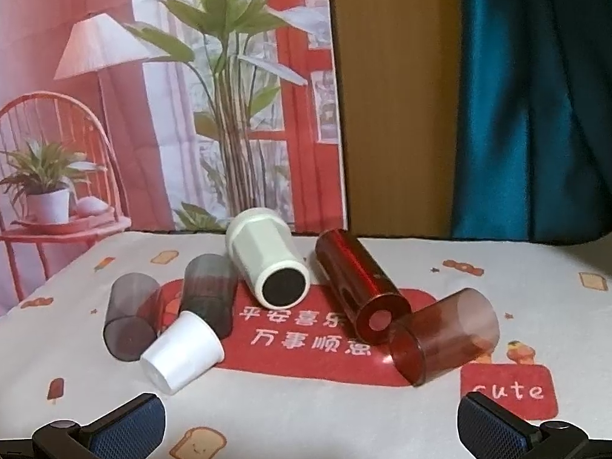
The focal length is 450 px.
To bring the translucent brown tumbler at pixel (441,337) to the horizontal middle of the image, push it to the left.
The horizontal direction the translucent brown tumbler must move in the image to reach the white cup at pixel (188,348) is left.
